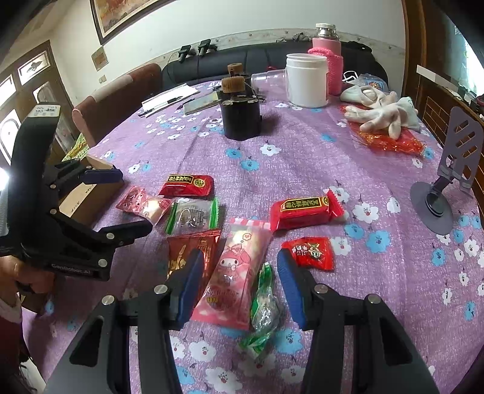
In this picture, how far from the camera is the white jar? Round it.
Roughly 26 cm.
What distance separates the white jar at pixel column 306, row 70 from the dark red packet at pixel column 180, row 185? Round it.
Roughly 29 cm.
